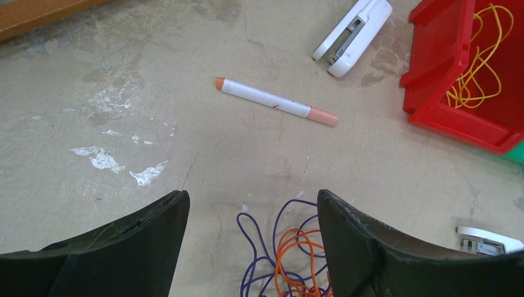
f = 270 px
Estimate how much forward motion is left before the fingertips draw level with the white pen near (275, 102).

122 mm.

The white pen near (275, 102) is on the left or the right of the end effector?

Right.

